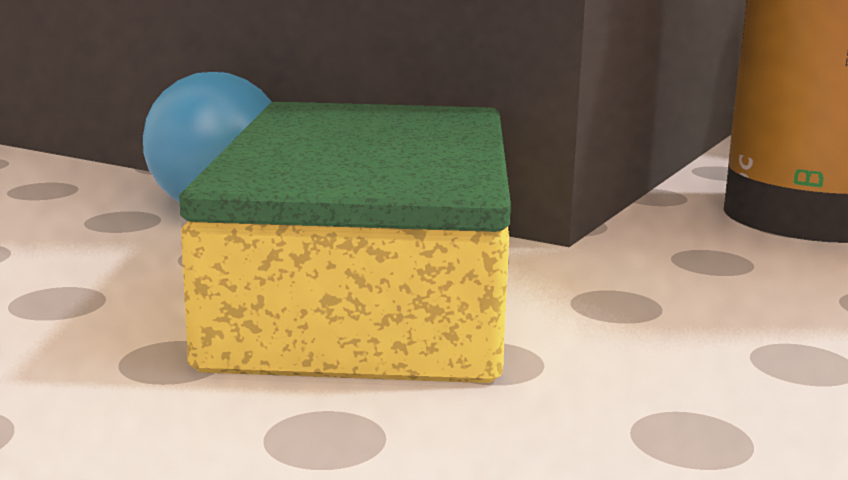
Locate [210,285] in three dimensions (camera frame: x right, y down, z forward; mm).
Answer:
(-43, 9, 213)

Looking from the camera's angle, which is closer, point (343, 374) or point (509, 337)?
point (343, 374)

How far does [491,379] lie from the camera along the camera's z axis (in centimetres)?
21.7

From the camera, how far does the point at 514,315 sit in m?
0.255

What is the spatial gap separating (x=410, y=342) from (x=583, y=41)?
114 millimetres

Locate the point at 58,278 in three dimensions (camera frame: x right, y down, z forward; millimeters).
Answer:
(-93, 10, 273)

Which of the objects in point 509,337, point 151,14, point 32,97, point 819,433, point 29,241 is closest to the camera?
point 819,433

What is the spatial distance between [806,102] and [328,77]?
0.142 meters

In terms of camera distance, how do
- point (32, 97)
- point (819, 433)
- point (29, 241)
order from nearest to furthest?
point (819, 433), point (29, 241), point (32, 97)

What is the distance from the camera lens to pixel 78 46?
1.250 feet

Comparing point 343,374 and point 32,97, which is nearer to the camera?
point 343,374

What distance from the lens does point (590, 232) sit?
0.320 metres

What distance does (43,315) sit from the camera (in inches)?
9.82

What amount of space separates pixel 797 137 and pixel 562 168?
71mm

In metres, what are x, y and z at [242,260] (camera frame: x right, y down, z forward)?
(-0.036, 0.004, 0.211)

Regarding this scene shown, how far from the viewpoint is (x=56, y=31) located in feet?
1.261

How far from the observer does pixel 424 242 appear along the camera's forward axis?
0.684ft

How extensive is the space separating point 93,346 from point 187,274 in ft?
0.117

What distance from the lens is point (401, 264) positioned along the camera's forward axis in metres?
0.210

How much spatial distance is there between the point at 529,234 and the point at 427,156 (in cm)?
7.8

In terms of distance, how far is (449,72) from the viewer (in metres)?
0.311

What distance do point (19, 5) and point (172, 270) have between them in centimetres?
16.5
